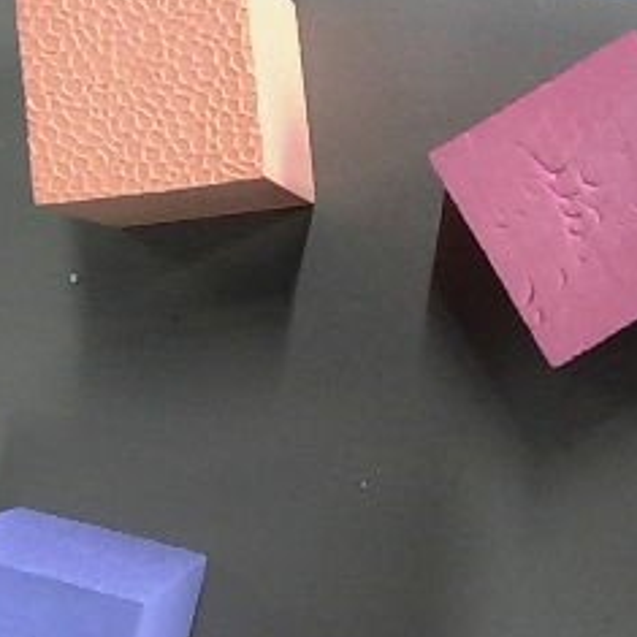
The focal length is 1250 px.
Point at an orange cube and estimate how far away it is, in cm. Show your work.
Location: (161, 60)
Edges: (27, 103), (299, 69)
Size in pixels = √((299 − 27)² + (103 − 69)²) = 274 px
Physical size ≈ 7.4 cm
Distance = focal length × physical size ÷ size in pixels = 1250 × 7.4 ÷ 274 = 33.8 cm
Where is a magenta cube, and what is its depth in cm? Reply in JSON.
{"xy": [589, 188], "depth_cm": 30.4}
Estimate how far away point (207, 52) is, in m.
0.311
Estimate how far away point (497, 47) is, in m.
0.364
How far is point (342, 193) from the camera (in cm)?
36.7
